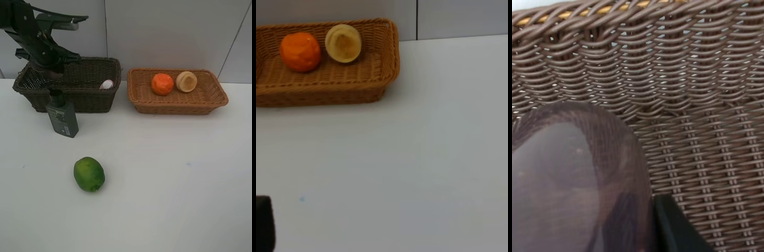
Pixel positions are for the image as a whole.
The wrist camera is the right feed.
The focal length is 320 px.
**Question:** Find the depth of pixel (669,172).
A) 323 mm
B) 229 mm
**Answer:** B

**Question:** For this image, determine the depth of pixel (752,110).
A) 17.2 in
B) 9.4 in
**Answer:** B

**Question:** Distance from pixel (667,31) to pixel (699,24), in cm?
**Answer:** 1.9 cm

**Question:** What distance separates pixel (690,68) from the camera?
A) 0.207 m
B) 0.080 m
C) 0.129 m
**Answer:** A

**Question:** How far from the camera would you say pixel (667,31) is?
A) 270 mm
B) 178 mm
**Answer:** B

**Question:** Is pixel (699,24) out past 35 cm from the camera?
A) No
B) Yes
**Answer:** A

